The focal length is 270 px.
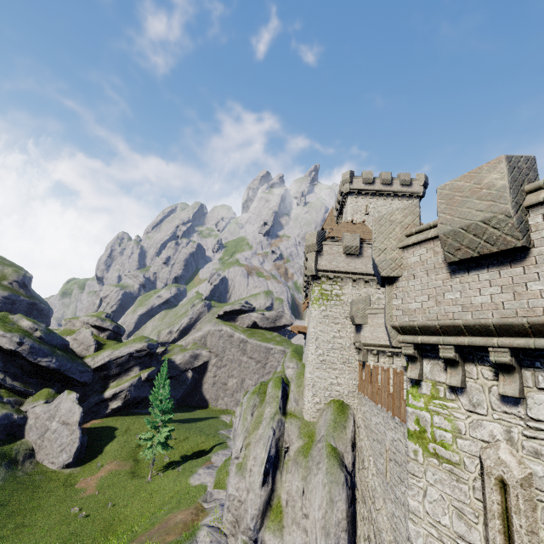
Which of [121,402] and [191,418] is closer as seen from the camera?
[121,402]

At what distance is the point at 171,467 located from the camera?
5650cm

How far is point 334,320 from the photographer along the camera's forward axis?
74.9 ft

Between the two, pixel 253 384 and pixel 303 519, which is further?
pixel 253 384

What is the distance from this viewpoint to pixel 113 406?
45781mm

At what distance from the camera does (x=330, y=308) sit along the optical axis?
75.8 ft

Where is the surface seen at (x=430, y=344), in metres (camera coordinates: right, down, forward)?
(3.67, 1.68, 6.30)

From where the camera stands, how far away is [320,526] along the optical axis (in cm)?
1456

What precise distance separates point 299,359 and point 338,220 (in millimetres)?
24471

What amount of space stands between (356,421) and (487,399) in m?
16.8

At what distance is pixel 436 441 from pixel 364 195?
37.3 metres

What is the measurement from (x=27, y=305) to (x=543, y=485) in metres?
80.0

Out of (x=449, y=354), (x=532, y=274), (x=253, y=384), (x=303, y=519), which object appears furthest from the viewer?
(x=253, y=384)

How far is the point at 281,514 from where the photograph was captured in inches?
643

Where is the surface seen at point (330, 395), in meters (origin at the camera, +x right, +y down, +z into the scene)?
(4.56, 9.68, 21.30)

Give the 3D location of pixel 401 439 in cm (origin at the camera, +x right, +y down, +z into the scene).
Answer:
(577, 744, 1212)

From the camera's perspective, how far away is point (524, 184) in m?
5.20

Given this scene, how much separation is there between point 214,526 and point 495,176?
77.3ft

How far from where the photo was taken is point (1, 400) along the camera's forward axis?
36562 millimetres

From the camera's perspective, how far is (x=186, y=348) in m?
65.2

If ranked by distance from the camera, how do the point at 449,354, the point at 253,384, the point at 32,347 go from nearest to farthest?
the point at 449,354, the point at 32,347, the point at 253,384

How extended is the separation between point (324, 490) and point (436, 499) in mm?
12482

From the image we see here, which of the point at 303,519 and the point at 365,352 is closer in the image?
the point at 303,519
